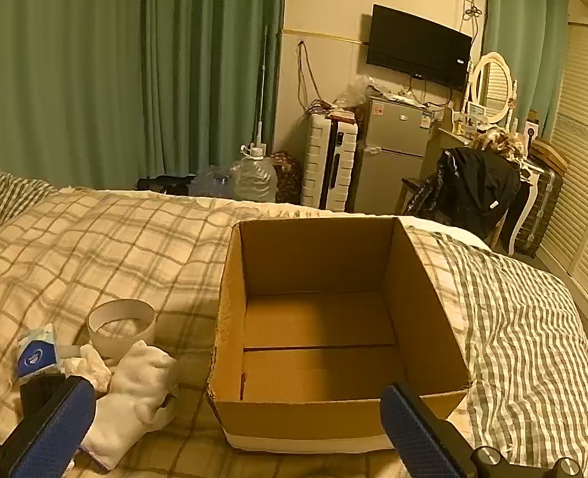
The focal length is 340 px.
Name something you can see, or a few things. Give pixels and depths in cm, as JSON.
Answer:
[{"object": "fridge", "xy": [389, 153], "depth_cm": 198.5}, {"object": "sock", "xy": [134, 402], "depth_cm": 25.2}]

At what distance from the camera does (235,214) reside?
61.5cm

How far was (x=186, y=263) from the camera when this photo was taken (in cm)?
49.4

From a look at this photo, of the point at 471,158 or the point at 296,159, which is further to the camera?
the point at 296,159

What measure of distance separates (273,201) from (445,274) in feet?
5.018

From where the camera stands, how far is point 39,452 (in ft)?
0.168

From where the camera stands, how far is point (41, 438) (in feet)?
0.177

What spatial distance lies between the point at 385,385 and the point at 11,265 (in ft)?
1.775

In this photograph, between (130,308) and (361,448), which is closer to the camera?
(361,448)

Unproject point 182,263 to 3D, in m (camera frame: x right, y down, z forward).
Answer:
(-0.167, 0.035, 0.493)

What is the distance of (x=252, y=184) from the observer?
5.907ft

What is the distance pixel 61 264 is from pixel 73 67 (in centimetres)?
134.4

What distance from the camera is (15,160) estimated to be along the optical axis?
0.937m

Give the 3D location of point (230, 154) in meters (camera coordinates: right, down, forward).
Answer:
(-0.439, -0.617, 2.397)

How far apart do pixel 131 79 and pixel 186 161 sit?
74.7cm

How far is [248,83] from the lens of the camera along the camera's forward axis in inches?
86.25

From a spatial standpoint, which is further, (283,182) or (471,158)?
(283,182)

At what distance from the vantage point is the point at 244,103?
2259 millimetres
